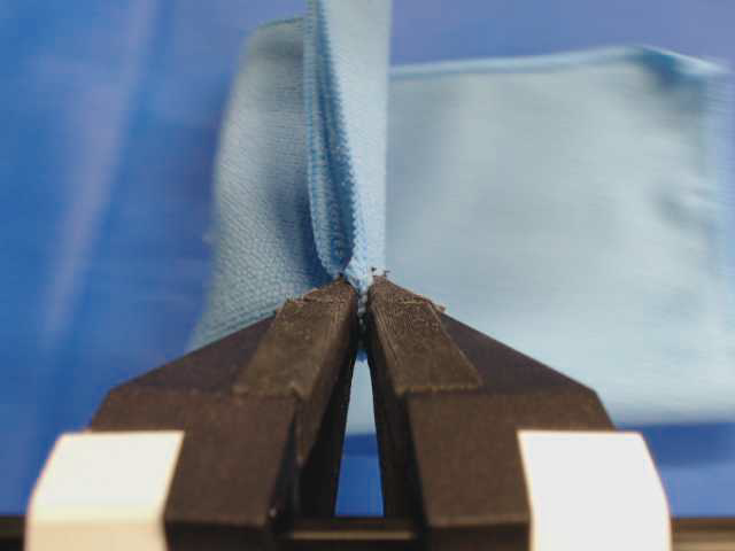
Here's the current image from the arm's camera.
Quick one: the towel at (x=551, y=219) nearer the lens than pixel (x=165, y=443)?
No.

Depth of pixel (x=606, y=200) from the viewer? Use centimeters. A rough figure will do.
25 cm.

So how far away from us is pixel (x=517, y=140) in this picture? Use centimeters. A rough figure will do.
26 cm.

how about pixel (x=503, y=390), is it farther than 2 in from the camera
Yes.

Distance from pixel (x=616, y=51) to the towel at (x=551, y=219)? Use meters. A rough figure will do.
0.07 m.

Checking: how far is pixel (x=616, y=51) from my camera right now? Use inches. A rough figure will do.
11 in.

